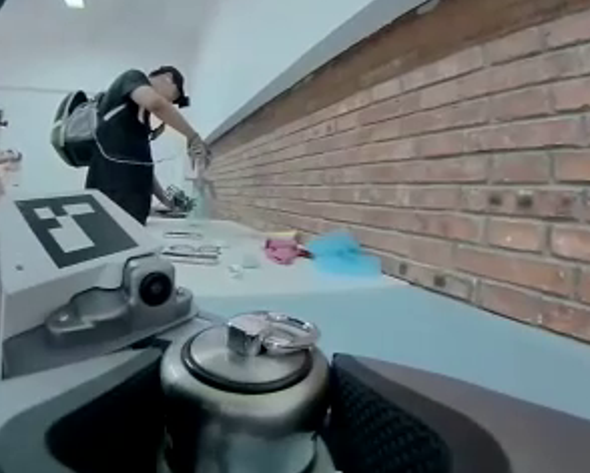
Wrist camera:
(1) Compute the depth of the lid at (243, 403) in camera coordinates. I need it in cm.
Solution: 7.5 cm
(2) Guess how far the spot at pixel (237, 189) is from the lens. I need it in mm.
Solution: 2005 mm
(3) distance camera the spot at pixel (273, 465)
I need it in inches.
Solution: 3.1 in
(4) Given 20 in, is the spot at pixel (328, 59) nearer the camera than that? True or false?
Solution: false
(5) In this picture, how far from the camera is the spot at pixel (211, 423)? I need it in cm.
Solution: 7.3 cm
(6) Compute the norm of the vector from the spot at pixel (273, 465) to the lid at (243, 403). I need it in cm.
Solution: 2.6 cm
